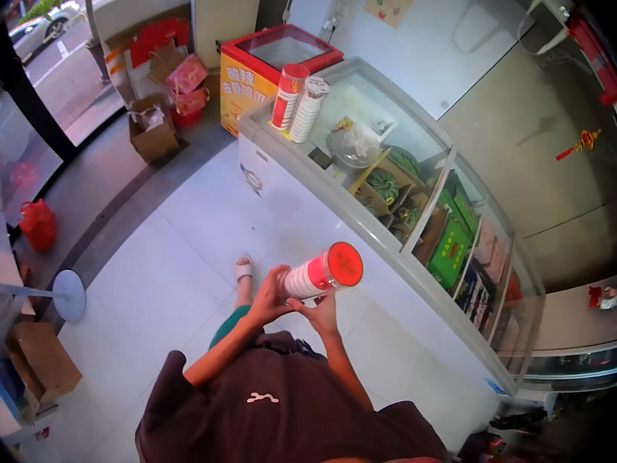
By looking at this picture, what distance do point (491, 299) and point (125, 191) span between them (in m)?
2.708

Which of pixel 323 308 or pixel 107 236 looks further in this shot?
pixel 107 236

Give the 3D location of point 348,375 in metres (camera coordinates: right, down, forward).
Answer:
(0.088, 0.307, 0.435)

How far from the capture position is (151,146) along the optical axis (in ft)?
4.259

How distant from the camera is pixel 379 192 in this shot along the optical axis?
3.814 feet

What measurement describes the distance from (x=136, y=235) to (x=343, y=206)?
4.350 feet

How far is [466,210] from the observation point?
1168mm

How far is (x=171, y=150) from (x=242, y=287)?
44.00 inches

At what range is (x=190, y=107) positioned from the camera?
1524 mm

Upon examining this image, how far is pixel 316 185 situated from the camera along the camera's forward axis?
0.883m

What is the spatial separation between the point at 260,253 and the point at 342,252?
1127 millimetres

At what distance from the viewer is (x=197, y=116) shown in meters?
1.641

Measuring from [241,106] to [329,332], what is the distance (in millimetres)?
1415

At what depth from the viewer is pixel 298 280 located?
49.8 centimetres

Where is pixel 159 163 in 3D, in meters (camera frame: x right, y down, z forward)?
(-1.086, -0.498, 1.449)

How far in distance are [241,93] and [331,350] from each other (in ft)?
4.593

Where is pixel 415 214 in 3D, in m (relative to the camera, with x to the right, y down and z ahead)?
(0.571, -0.086, 1.171)

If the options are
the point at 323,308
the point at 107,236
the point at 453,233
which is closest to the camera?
the point at 323,308

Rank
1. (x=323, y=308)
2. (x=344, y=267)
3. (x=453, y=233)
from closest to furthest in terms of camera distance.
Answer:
(x=344, y=267), (x=323, y=308), (x=453, y=233)

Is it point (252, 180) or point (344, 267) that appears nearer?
point (344, 267)

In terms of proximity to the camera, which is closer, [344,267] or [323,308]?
[344,267]

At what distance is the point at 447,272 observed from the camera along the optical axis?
0.984m

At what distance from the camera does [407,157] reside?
49.66 inches
